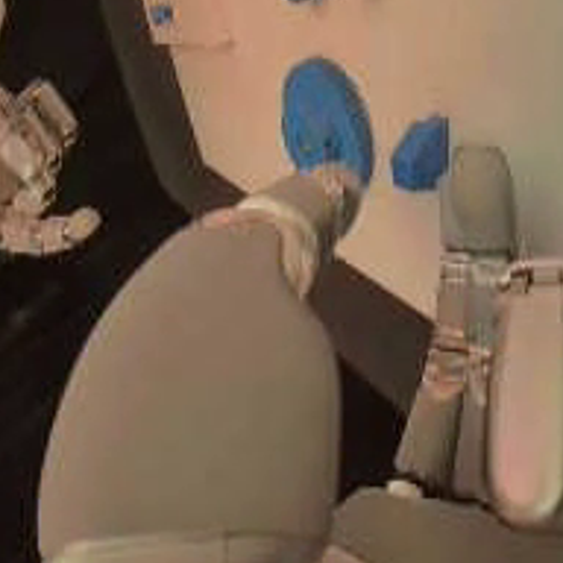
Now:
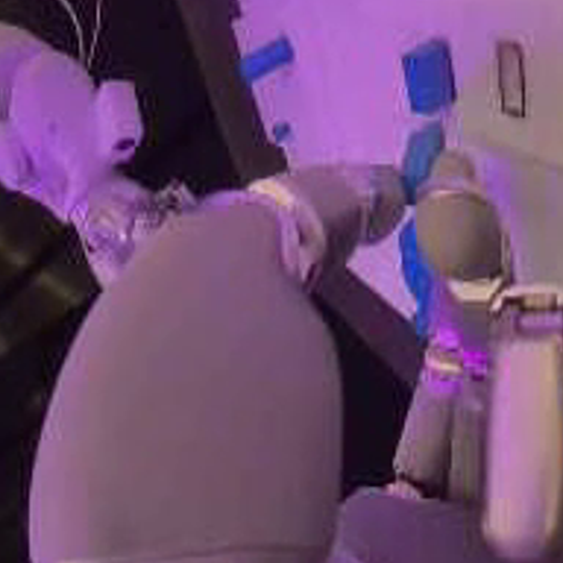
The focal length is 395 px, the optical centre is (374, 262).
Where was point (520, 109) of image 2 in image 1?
out of view
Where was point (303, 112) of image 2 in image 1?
out of view
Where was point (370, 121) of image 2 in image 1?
out of view
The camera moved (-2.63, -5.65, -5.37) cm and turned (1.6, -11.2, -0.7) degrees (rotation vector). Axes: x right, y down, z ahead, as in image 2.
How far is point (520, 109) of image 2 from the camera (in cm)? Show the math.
In image 1: out of view, so can't triangulate
Estimated depth ≈ 14.3 cm
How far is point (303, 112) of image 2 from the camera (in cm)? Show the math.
In image 1: out of view, so can't triangulate
Estimated depth ≈ 31.1 cm
